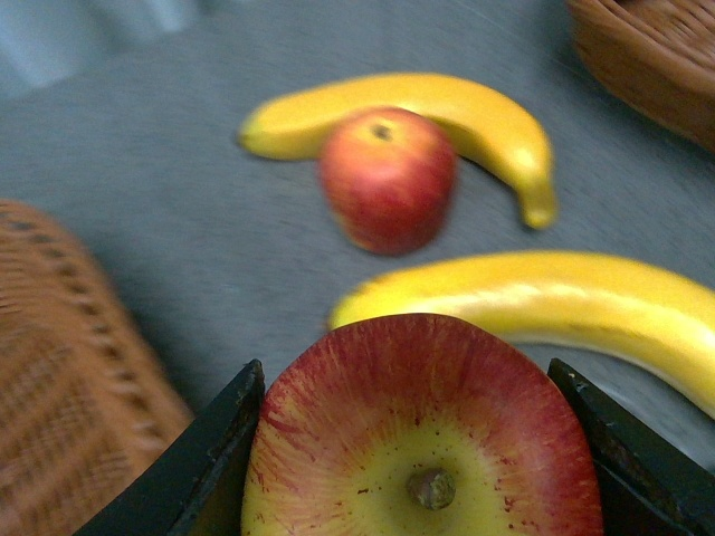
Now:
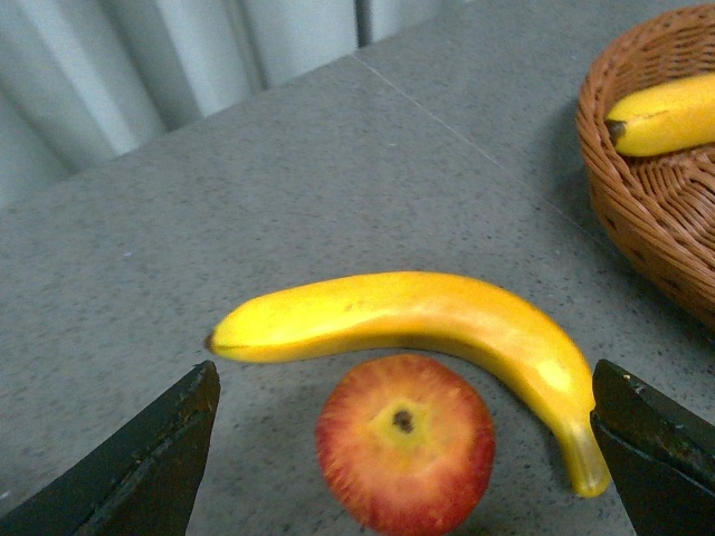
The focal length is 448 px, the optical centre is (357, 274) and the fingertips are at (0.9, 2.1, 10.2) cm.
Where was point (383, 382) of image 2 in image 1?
[370, 113]
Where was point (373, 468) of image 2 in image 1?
[358, 159]
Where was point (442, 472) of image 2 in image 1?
[409, 160]
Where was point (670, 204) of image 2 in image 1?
[660, 24]
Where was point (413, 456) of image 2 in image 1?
[387, 150]
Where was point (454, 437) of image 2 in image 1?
[421, 140]
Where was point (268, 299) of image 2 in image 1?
[286, 98]
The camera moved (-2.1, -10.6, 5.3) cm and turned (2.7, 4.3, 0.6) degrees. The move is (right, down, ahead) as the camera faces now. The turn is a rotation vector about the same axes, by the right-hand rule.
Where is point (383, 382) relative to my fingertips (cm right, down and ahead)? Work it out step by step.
In image 1: (370, 113)
Lens distortion: small
Without the rotation = (370, 113) rotated by (-2.7, -4.3, -0.6) degrees = (335, 136)
Disparity in y = 136 - 382 = -246 px
Pixels from centre = 136 - 274 = -138 px
Depth = (focal length × move down - pixels from centre × move ahead) / disparity = (448 × (-10.6) - (-138) × 5.3) / (-246) = (-4748.8 - (-731.4)) / (-246) = -4017.4 / (-246) = 16.3 cm
Right of the camera = (x - centre x) × depth / focal length = (383 - 357) × 16.3 / 448 = 0.9 cm
Down from the camera = (y - centre y) × depth / focal length = (382 - 274) × 16.3 / 448 = 3.9 cm
From the fingertips = (right, down, depth) - fingertips = (0.9, 3.9, 16.3) - (0.9, 2.1, 10.2) = (0.0, 1.8, 6.1) cm
Between the fingers? no
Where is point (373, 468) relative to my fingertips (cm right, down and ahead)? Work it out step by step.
In image 1: (358, 159)
Lens distortion: small
Without the rotation = (358, 159) rotated by (-2.7, -4.3, -0.6) degrees = (323, 181)
Disparity in y = 181 - 468 = -287 px
Pixels from centre = 181 - 274 = -93 px
Depth = (focal length × move down - pixels from centre × move ahead) / disparity = (448 × (-10.6) - (-93) × 5.3) / (-287) = (-4748.8 - (-492.9)) / (-287) = -4255.9 / (-287) = 14.8 cm
Right of the camera = (x - centre x) × depth / focal length = (373 - 357) × 14.8 / 448 = 0.5 cm
Down from the camera = (y - centre y) × depth / focal length = (468 - 274) × 14.8 / 448 = 6.4 cm
From the fingertips = (right, down, depth) - fingertips = (0.5, 6.4, 14.8) - (0.9, 2.1, 10.2) = (-0.4, 4.3, 4.6) cm
Between the fingers? no
